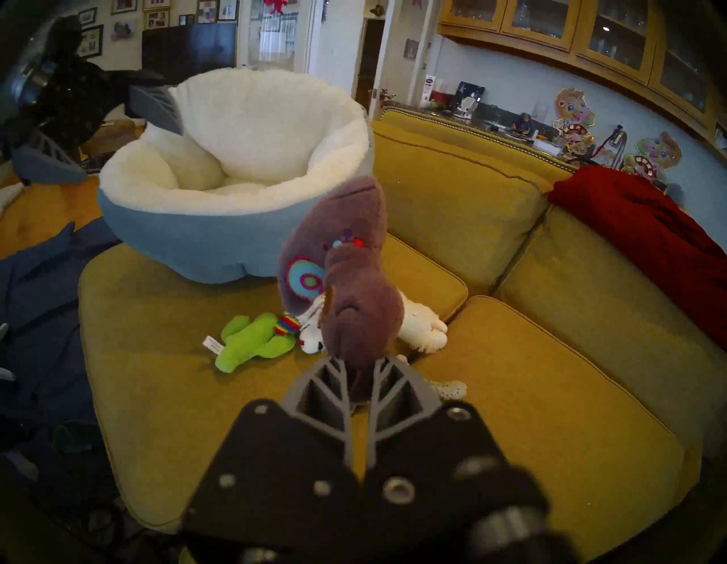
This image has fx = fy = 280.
the purple toy near column 346, row 276 depth (from camera): 11.3cm
depth to the spot at column 567, row 93: 138.9cm
measured depth of the spot at column 472, row 272: 64.5cm
the spot at column 289, row 322 depth (from camera): 39.1cm
the spot at column 592, row 298 depth estimate: 48.8cm
